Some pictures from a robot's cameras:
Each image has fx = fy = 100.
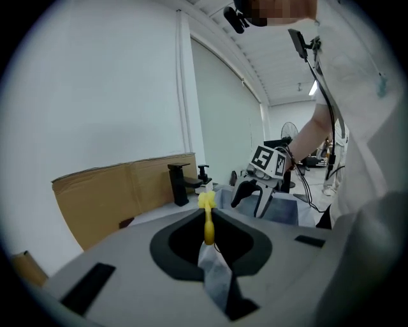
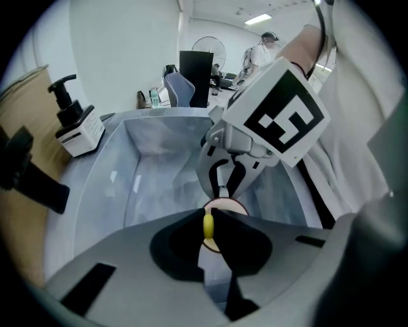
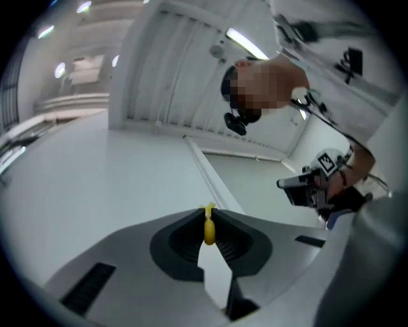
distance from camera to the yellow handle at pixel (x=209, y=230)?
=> 0.083 m
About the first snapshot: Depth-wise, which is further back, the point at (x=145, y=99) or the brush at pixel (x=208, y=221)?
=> the point at (x=145, y=99)
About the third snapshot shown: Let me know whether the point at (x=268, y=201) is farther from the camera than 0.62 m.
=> yes
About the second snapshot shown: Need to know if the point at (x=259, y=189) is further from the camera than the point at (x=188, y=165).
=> no
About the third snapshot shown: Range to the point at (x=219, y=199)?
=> 0.622 m
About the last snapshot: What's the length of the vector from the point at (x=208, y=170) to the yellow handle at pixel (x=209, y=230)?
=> 0.775 m
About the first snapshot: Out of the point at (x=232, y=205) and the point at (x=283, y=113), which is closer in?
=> the point at (x=232, y=205)
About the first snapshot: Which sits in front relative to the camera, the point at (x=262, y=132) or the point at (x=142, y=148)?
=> the point at (x=142, y=148)
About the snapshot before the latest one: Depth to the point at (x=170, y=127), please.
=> 0.224 m
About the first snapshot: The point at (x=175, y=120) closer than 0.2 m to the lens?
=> no
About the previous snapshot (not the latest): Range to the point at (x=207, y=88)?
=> 1.163 m
